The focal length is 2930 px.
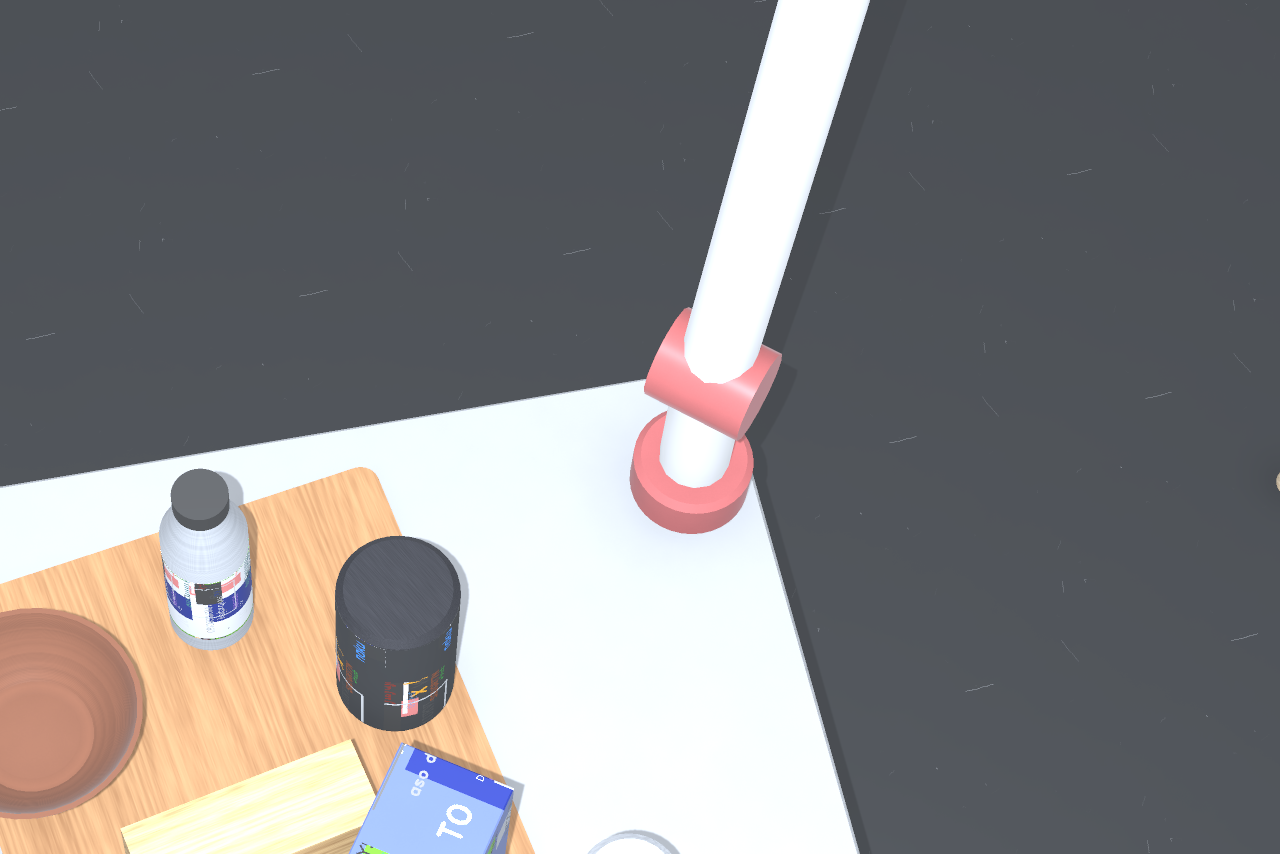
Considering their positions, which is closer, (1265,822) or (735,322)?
(735,322)

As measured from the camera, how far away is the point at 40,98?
2515 millimetres

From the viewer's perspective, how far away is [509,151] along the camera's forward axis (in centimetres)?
253.1

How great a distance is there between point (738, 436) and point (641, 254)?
915 mm

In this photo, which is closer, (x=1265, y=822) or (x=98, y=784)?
(x=98, y=784)

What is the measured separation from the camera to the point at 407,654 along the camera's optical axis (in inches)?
60.30

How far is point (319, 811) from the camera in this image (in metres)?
1.553

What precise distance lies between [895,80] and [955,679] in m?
0.576

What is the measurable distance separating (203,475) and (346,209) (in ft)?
3.234

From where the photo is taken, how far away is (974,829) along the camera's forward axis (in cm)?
227.7

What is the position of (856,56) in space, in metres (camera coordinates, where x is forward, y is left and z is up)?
(2.610, -0.193, 0.331)

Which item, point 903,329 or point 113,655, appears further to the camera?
point 903,329

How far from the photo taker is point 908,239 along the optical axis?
252.5 centimetres

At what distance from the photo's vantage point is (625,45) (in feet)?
8.510

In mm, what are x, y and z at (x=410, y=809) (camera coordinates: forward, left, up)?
(1441, 113, -188)

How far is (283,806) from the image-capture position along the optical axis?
5.094 ft

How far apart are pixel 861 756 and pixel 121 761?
86.3cm
